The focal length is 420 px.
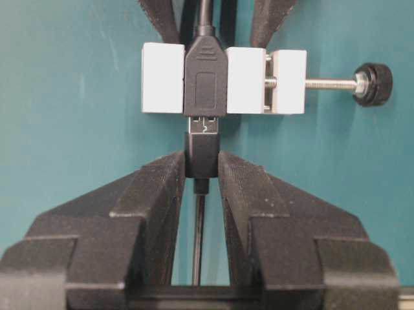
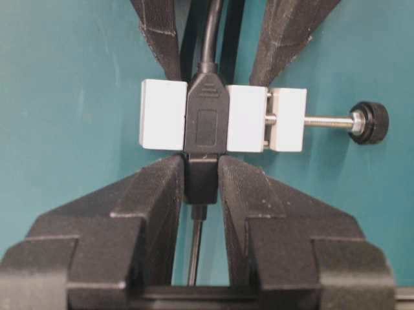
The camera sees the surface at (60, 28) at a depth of 15.8 centimetres.
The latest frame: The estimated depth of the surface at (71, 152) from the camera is 16.4 centimetres.
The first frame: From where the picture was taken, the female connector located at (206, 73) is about 16.3 centimetres away.
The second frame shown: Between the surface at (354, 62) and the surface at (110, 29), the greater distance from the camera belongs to the surface at (354, 62).
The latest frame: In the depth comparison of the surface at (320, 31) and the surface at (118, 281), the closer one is the surface at (118, 281).
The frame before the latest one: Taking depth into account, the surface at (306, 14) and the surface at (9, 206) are 14.8 centimetres apart.
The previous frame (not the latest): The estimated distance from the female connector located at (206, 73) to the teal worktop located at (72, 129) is 5.8 centimetres.
